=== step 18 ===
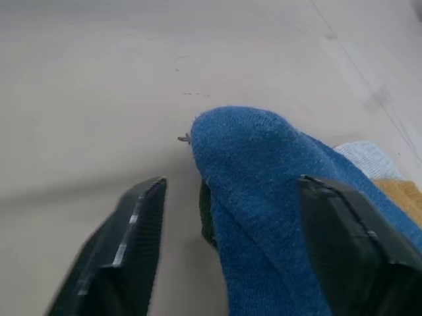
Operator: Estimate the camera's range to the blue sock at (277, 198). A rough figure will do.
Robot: Around 4 in
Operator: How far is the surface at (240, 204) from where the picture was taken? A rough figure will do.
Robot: Around 4 in
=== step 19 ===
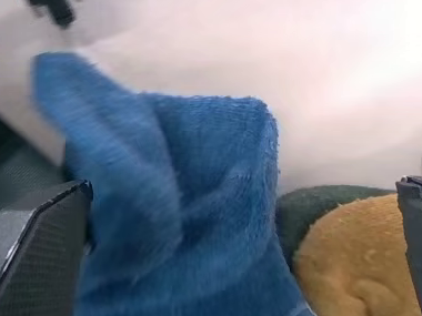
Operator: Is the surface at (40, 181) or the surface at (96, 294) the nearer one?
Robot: The surface at (96, 294)
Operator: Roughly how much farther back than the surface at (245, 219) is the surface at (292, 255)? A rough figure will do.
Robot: Around 1 in
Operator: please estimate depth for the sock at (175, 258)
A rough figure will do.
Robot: Around 5 in
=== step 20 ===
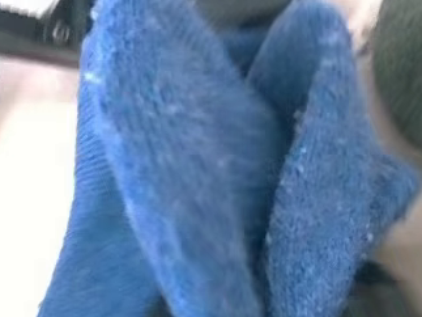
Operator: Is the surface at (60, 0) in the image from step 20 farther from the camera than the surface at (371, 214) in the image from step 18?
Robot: Yes
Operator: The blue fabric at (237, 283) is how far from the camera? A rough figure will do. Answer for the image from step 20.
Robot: Around 2 in
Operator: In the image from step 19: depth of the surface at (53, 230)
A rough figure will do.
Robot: Around 3 in
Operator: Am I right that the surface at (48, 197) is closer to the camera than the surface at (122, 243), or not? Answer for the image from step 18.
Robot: No
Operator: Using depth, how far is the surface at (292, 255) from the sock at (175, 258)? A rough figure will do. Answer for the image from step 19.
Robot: Around 2 in
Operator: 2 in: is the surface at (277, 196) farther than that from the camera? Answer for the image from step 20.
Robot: Yes
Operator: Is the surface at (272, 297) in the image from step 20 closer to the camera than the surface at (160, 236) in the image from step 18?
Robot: Yes
